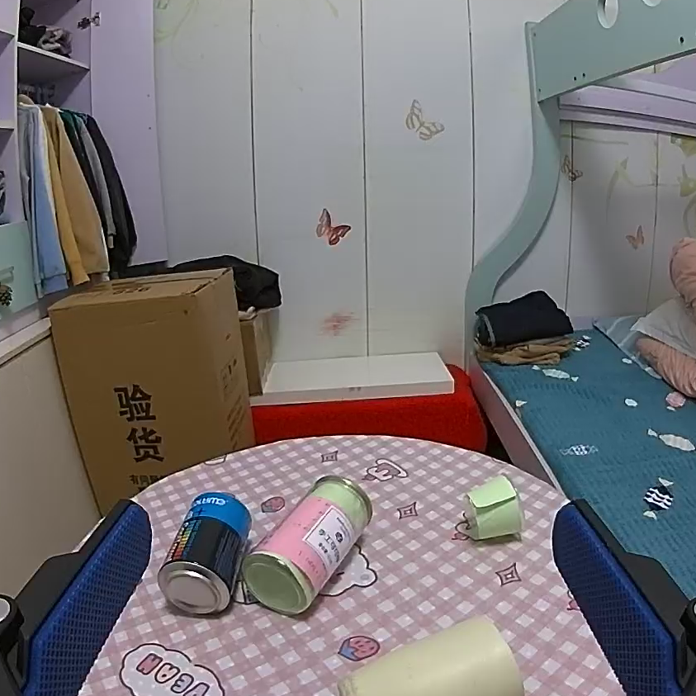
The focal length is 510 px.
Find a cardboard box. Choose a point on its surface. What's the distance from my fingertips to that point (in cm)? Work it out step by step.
Where the fingertips would meet: pixel (356, 501), depth ≈ 12.9 cm
Cardboard box: pixel (257, 330), depth ≈ 167.6 cm
Ahead = object depth − fingertip depth = 167.6 − 12.9 = 154.7 cm
Right of the fingertips ≈ -32.0 cm
Down from the fingertips ≈ -13.9 cm
Distance = √(ahead² + right² + down²) = √(154.7² + (-32.0)² + (-13.9)²) = 158.6 cm
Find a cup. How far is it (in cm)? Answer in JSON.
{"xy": [449, 684], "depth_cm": 26.0}
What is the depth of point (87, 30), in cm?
141.7
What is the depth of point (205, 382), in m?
1.225
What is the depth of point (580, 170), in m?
1.733
